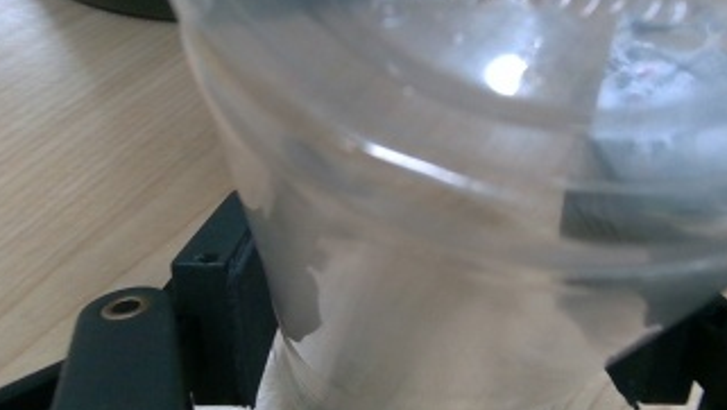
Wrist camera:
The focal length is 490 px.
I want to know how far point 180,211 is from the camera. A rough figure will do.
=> 14 cm
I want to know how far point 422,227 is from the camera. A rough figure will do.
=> 11 cm
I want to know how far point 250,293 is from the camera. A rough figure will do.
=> 8 cm
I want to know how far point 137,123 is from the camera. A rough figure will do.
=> 15 cm
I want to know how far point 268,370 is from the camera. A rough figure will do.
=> 10 cm
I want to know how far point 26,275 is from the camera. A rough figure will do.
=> 13 cm
